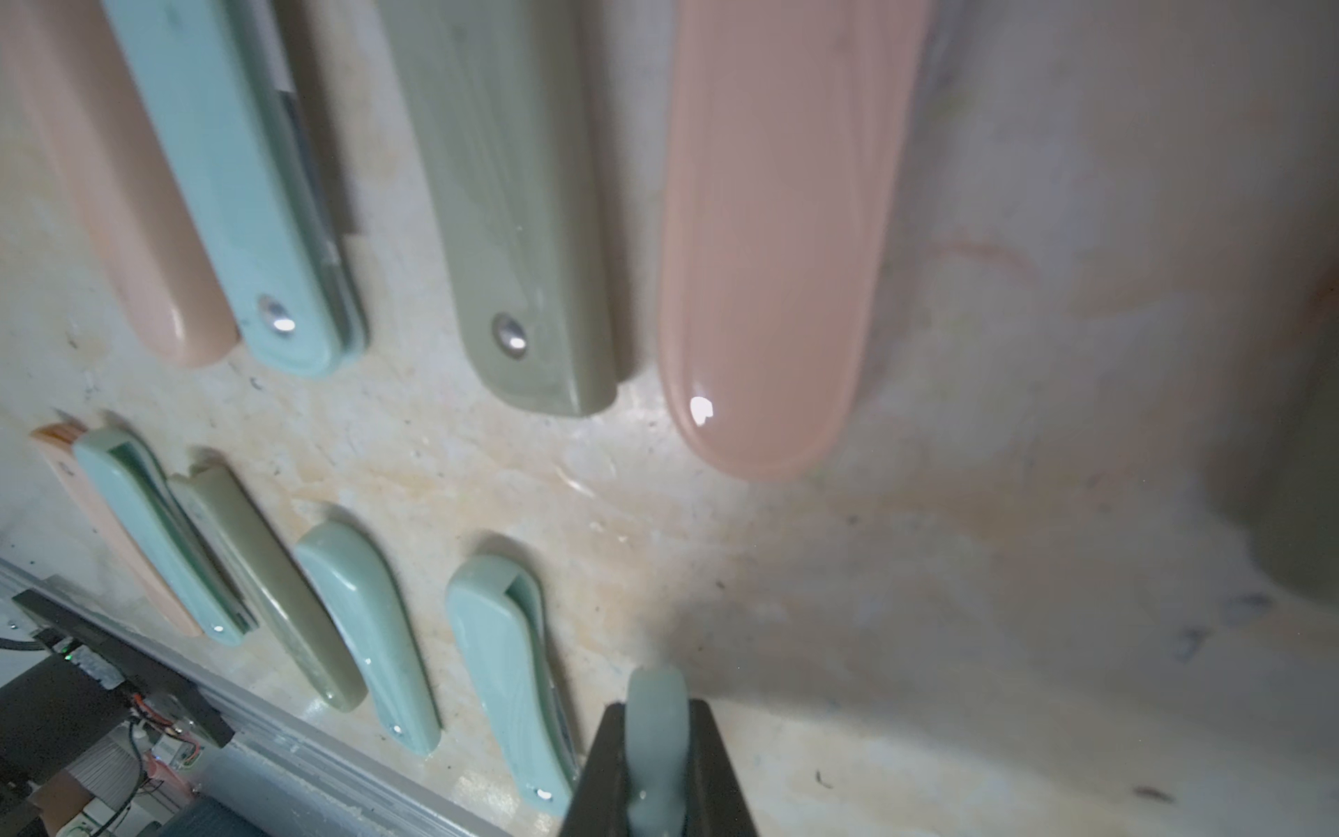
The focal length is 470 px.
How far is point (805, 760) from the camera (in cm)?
9.7
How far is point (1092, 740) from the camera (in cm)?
6.9
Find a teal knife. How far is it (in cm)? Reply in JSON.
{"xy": [657, 692], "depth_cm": 8.3}
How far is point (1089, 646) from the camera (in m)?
0.062
